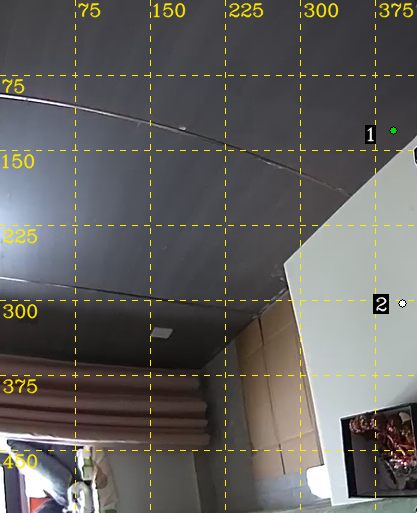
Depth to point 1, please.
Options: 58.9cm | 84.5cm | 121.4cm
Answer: 84.5cm
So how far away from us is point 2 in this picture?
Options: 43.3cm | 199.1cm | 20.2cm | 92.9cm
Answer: 43.3cm
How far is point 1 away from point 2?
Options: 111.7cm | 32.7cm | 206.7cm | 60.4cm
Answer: 60.4cm
